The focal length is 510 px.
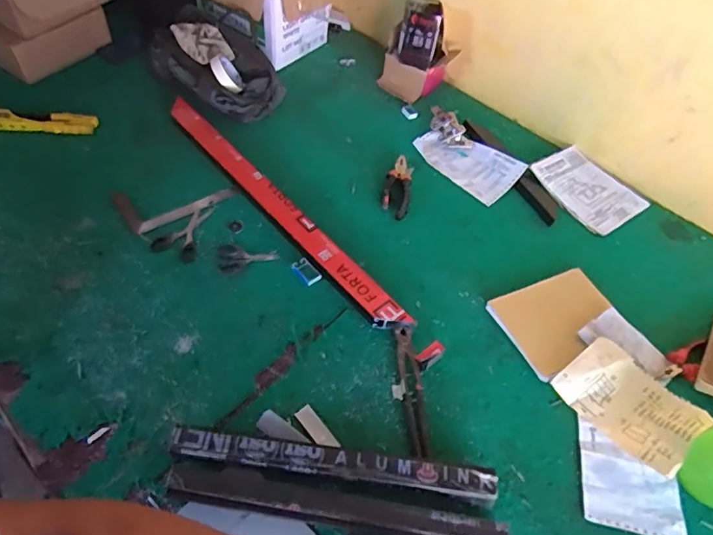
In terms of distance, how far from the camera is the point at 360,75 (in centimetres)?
134.8

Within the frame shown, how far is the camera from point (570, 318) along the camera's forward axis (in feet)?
3.06

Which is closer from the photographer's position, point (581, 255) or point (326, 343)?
point (326, 343)

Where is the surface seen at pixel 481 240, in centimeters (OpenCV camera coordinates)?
(25.0, -5.5, 105.8)

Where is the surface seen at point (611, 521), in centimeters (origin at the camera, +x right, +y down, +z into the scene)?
(35.4, 35.4, 73.9)

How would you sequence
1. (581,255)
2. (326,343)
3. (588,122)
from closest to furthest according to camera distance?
(326,343) < (581,255) < (588,122)

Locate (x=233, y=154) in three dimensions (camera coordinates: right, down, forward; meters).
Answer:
(-0.261, -0.239, 1.074)

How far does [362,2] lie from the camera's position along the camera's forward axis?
1.42 meters

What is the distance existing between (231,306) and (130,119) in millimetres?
500

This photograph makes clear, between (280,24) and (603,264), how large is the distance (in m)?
0.91

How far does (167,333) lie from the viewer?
0.85m

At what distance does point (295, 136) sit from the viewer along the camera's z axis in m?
1.18

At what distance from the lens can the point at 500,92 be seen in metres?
1.28

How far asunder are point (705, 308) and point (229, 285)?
892mm

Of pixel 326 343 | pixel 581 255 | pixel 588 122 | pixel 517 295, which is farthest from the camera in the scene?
pixel 588 122

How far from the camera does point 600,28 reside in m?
1.05

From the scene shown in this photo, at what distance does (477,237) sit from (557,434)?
41.0 cm

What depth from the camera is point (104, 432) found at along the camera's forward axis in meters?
0.73

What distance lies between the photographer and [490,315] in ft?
3.07

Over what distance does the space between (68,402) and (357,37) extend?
1.20m

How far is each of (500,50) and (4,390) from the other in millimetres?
1216

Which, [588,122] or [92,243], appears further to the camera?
[588,122]

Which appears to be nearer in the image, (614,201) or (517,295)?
(517,295)
